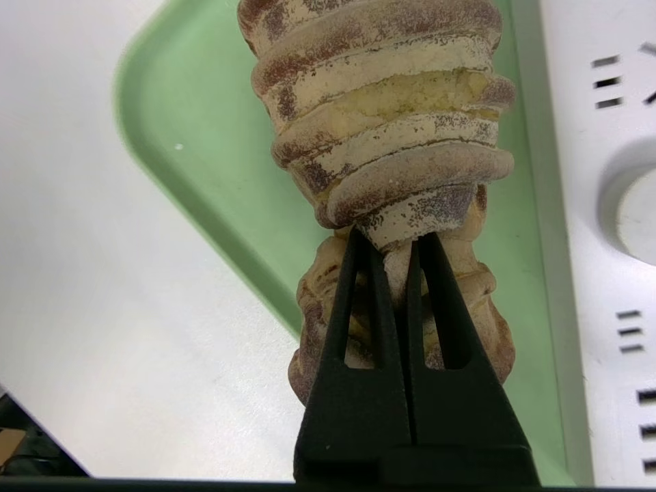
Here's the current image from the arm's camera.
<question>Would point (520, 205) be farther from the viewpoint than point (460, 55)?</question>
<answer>Yes</answer>
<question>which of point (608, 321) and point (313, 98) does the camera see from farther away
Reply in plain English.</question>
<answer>Point (608, 321) is farther.</answer>
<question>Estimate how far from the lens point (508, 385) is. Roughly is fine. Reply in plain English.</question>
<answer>Around 7 inches.</answer>
